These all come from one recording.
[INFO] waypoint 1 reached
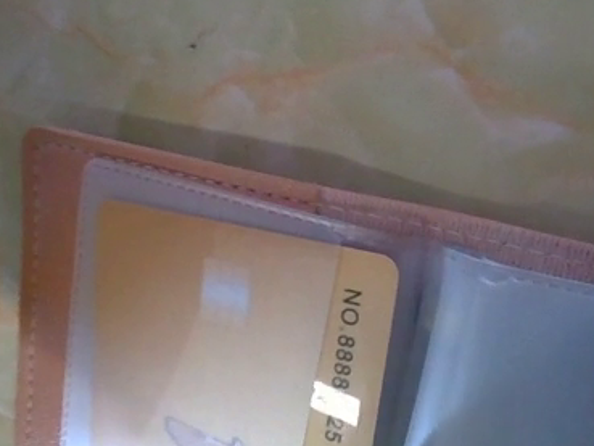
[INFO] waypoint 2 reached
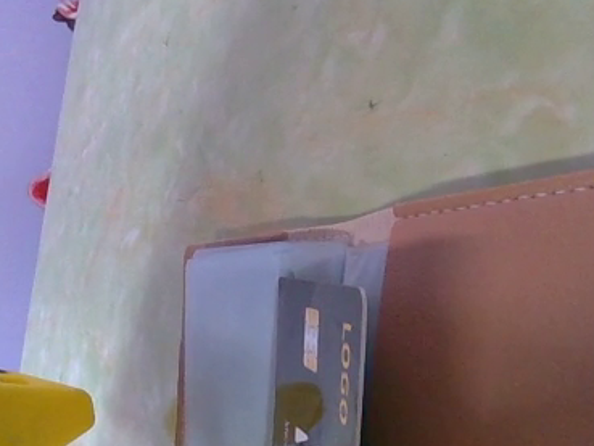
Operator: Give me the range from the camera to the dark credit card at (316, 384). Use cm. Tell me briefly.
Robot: Depth: 10.7 cm.
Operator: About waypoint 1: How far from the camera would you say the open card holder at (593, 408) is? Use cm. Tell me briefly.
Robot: Roughly 8.6 cm from the viewpoint.
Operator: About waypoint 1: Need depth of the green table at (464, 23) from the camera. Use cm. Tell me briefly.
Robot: 9.1 cm.
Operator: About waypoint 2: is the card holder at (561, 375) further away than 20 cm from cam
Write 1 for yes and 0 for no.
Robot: 0
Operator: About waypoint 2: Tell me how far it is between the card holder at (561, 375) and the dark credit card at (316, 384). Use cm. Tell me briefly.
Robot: Around 4.3 cm, point to point.
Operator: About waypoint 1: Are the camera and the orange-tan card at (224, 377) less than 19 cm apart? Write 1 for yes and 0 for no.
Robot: 1
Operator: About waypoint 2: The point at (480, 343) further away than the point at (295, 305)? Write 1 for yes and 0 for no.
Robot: 0
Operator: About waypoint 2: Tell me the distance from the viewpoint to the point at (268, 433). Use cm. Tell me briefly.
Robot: Approximately 11.9 cm.
